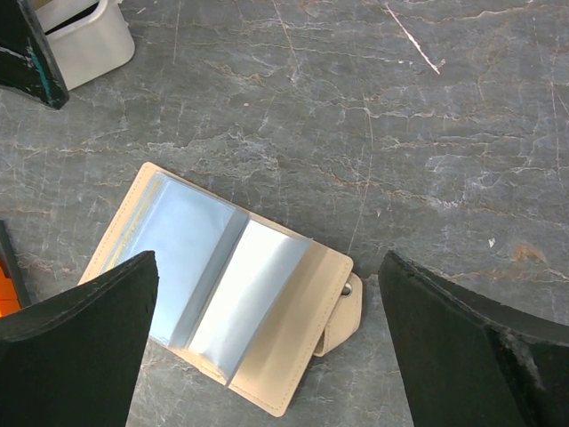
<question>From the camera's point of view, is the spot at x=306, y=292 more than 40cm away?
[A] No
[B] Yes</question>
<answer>A</answer>
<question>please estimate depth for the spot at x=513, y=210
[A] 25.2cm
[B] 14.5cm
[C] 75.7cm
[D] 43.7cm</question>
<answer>A</answer>
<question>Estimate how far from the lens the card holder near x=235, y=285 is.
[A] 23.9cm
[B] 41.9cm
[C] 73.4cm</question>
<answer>A</answer>
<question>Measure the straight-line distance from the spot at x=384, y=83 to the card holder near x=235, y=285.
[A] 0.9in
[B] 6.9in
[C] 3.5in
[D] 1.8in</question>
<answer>B</answer>
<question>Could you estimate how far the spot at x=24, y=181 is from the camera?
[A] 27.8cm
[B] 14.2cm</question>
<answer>A</answer>
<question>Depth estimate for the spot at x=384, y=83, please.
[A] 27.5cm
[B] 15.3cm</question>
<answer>A</answer>
